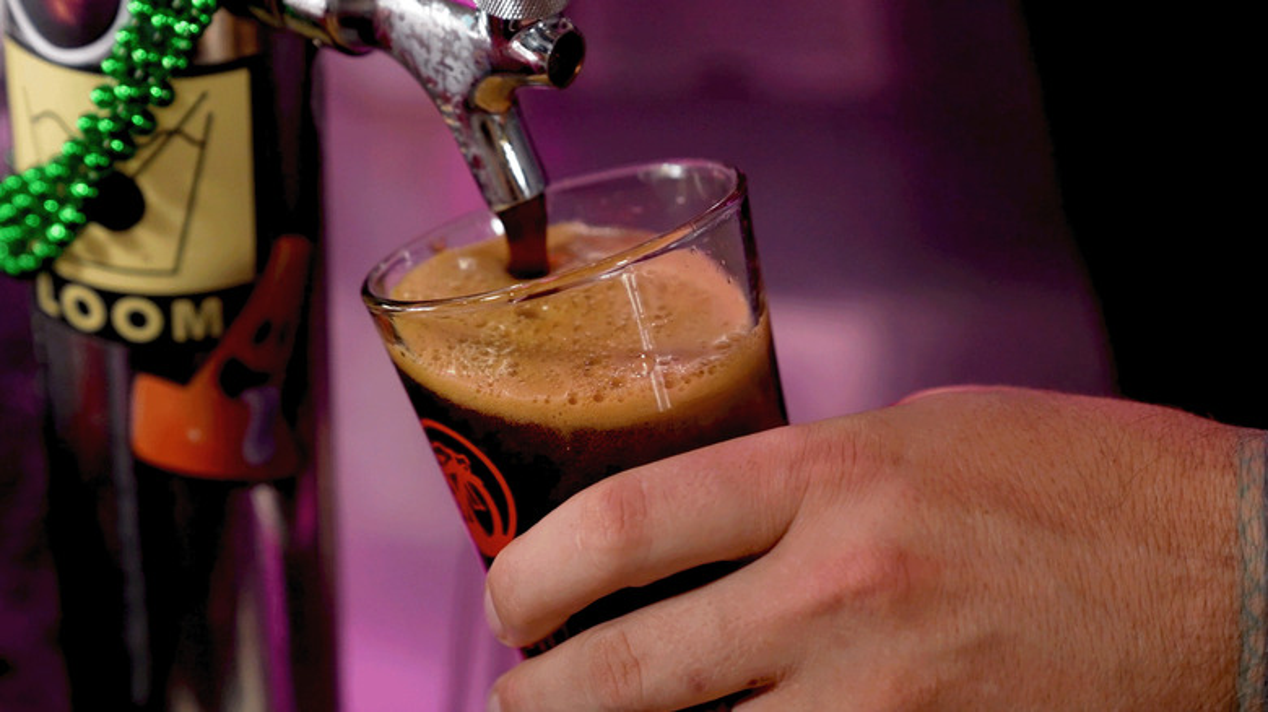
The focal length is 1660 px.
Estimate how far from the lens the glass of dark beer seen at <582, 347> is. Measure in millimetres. about 382 millimetres
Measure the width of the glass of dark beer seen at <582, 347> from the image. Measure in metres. about 0.088 metres
